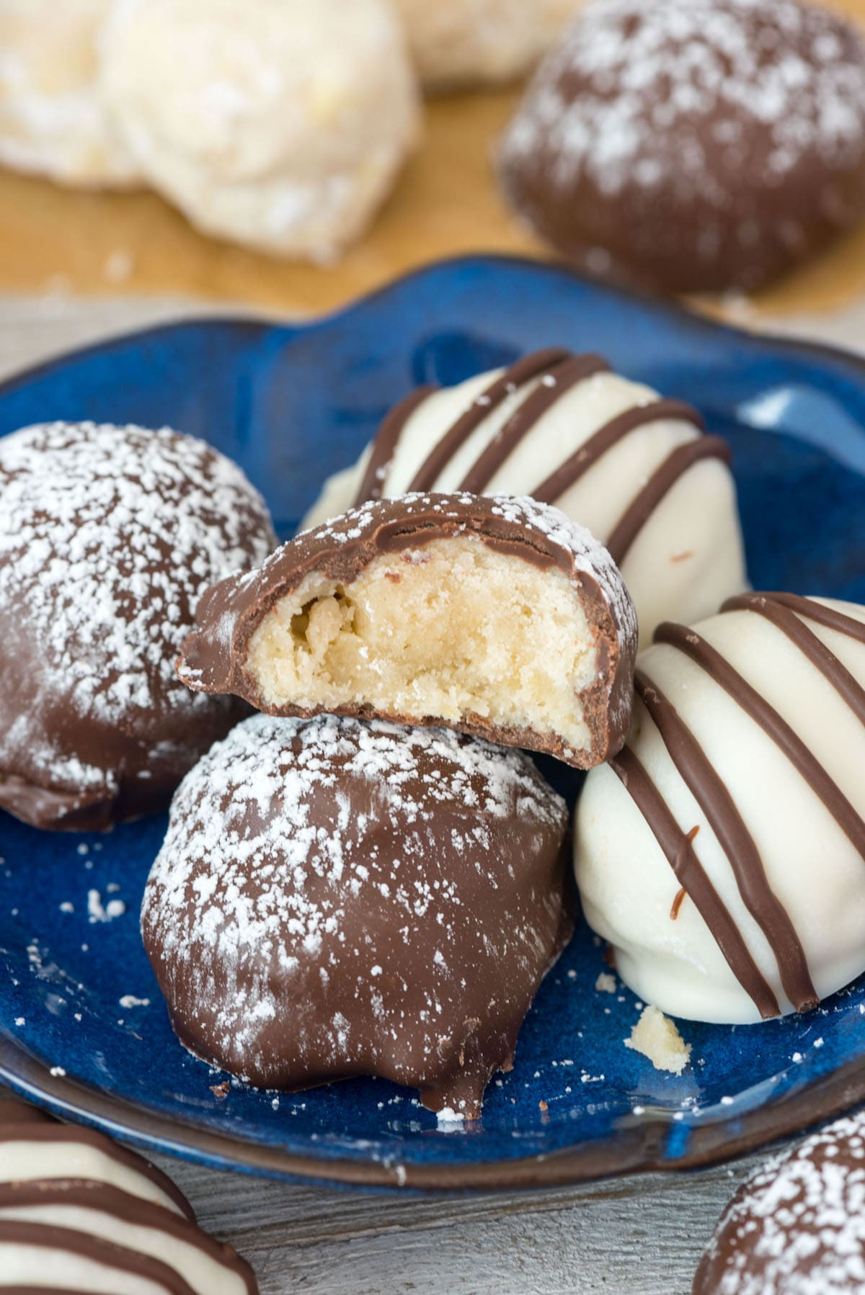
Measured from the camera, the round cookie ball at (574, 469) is 19.9 cm away.
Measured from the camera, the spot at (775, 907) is 17.4 cm away.
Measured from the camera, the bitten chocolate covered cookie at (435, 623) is 17.9 cm away.
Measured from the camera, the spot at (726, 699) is 18.2 cm away.
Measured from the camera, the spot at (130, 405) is 24.2 cm away.
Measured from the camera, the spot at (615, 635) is 17.1 cm away.
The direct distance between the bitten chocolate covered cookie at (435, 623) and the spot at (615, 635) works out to 1.7 cm.
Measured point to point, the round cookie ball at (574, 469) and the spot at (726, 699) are 3.0 cm apart.
